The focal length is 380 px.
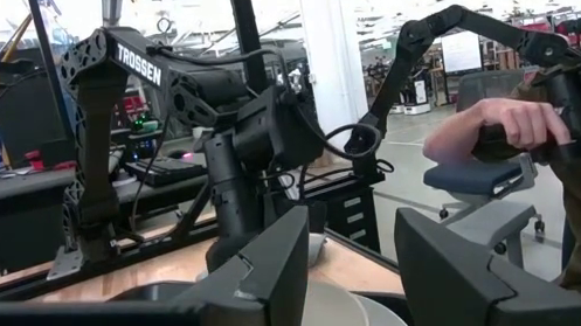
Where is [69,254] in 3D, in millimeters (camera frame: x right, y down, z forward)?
(-411, 170, 736)

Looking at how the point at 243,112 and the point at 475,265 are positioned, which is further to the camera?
the point at 243,112

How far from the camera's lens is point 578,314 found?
0.04 metres

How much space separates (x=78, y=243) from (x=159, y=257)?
13.7cm

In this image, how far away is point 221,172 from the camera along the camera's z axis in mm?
374

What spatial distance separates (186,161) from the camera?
114.5 cm

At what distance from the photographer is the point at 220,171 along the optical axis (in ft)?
1.23

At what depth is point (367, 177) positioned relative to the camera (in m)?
0.89

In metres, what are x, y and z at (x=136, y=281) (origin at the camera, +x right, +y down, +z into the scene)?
(-0.251, 0.193, 0.638)

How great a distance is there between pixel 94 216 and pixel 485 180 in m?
1.80

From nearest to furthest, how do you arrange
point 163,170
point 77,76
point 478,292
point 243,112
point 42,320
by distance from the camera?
1. point 42,320
2. point 478,292
3. point 243,112
4. point 77,76
5. point 163,170

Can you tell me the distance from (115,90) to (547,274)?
75.99 inches

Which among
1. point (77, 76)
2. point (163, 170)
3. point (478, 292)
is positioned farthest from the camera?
point (163, 170)

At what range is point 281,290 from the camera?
6.6cm

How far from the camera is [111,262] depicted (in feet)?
2.27

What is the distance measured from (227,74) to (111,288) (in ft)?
1.45

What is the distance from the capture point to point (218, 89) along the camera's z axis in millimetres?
371

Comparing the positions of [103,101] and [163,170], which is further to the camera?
[163,170]

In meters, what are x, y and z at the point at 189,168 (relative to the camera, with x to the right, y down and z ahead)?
(-0.271, 0.015, 1.049)

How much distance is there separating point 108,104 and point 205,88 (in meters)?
0.28

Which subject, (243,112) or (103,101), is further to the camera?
(103,101)

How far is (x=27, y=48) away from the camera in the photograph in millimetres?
1202

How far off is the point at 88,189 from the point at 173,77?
0.37 m
